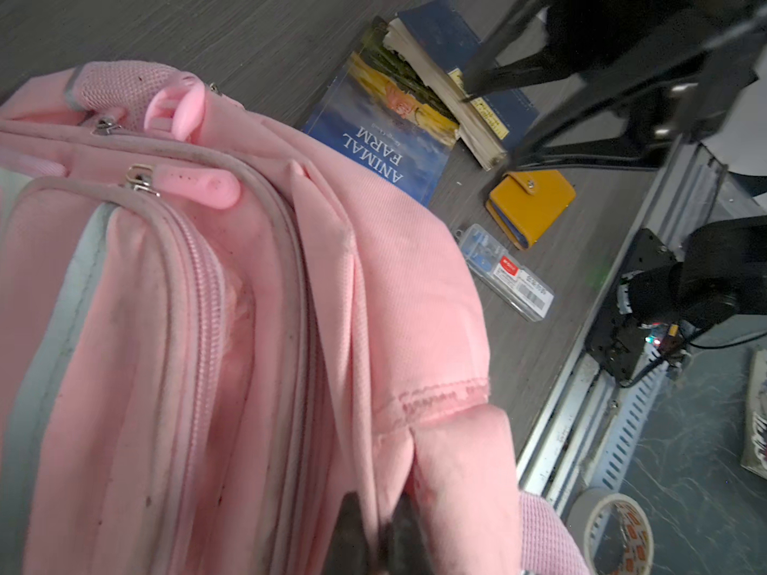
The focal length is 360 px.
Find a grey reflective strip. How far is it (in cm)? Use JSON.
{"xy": [38, 392], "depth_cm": 10.6}
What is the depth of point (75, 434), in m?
0.10
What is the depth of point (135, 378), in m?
0.10
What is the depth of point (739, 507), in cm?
46.4
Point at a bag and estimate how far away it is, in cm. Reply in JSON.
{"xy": [163, 333], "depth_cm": 10.4}
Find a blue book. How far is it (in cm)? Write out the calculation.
Location: (379, 117)
Edge pixels: (338, 73), (454, 143)
Span in the image = sqrt((454 - 338)**2 + (143 - 73)**2) = 135 px
Physical span ~ 14.6 cm
Depth = focal length * physical span / span in the image = 360 * 14.6 / 135 = 38.9 cm
